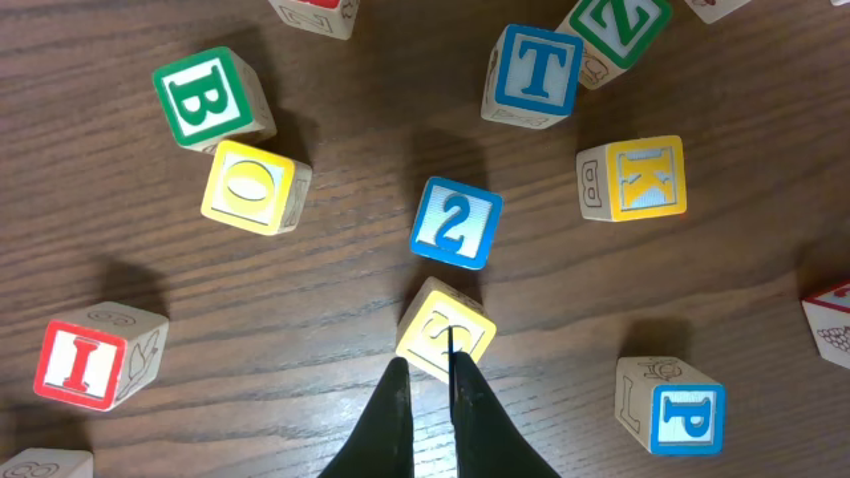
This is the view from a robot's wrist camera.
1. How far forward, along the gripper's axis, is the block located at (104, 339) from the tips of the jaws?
2.3 inches
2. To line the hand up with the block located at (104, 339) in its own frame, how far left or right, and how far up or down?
4.8 inches to the left, then 1.3 inches down
